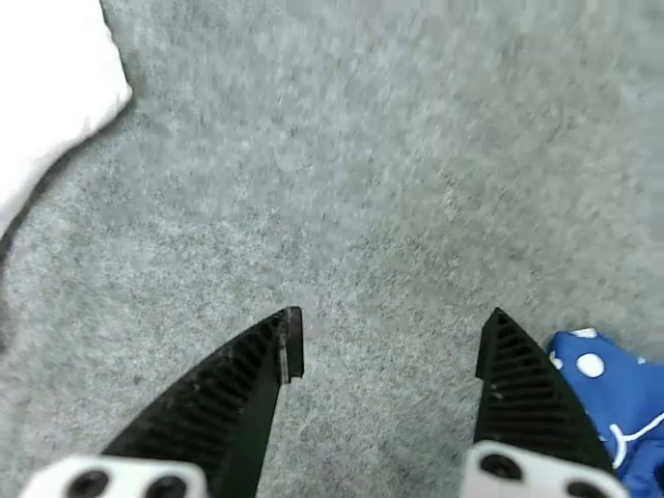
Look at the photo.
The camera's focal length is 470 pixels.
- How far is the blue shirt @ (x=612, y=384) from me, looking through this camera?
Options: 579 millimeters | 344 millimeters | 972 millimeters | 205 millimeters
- 205 millimeters
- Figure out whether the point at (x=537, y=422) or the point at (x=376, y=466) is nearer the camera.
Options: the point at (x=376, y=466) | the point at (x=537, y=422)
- the point at (x=537, y=422)
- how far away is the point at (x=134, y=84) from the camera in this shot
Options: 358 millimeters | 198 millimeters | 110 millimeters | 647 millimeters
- 198 millimeters
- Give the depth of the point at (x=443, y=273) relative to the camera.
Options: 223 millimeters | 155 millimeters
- 223 millimeters
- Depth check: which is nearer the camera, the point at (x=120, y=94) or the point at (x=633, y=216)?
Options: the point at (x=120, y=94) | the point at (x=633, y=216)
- the point at (x=120, y=94)
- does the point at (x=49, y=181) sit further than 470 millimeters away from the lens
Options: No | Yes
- No
